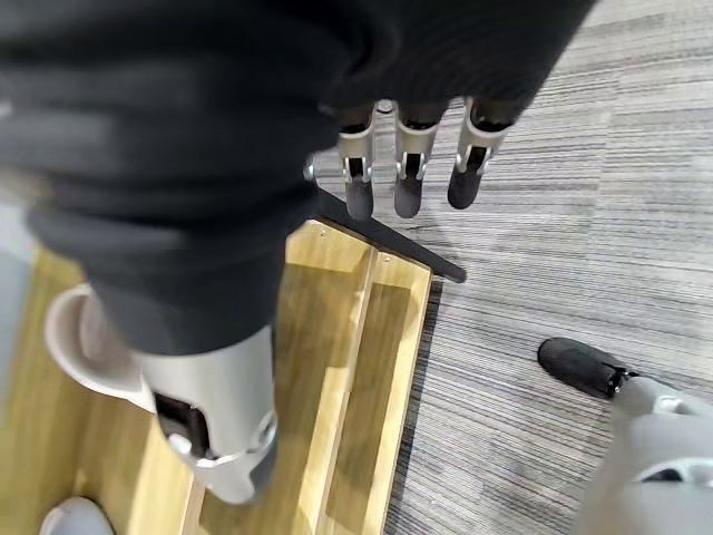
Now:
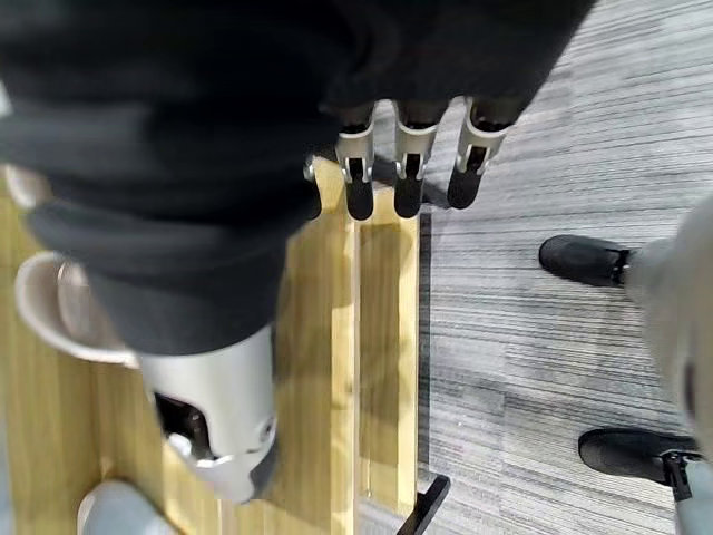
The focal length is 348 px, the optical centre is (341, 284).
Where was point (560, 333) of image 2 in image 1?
[548, 432]
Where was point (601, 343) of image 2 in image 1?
[587, 452]
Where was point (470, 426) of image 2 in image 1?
[443, 507]
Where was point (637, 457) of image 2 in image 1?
out of view
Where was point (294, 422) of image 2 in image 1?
hidden
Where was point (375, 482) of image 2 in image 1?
out of view
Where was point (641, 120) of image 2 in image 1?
[656, 244]
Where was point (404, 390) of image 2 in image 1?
[384, 454]
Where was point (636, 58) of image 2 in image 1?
[661, 185]
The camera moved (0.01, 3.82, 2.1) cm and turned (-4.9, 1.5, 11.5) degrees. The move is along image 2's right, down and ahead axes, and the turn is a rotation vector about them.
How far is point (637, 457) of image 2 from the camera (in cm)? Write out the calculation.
In image 1: out of view, so can't triangulate
Estimated depth ≈ 47.6 cm
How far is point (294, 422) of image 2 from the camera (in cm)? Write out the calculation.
In image 1: hidden, so can't triangulate
Estimated depth ≈ 47.7 cm
